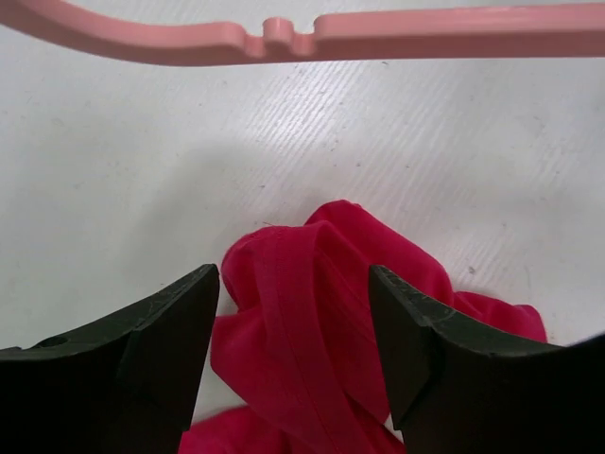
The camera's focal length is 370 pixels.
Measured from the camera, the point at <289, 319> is 17.3 cm away.
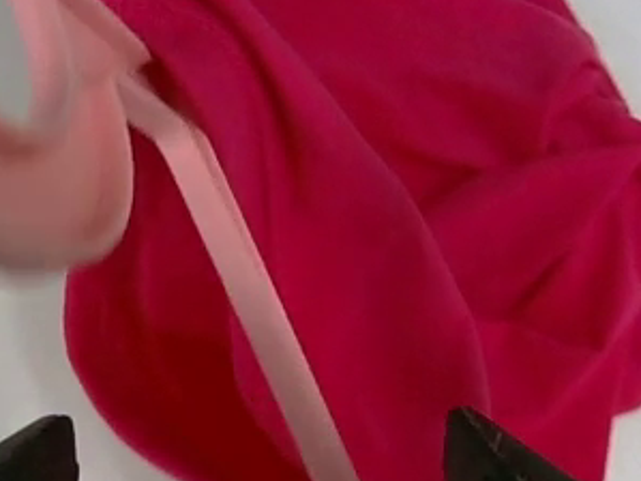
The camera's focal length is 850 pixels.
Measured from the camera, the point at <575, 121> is 38.7 cm away.
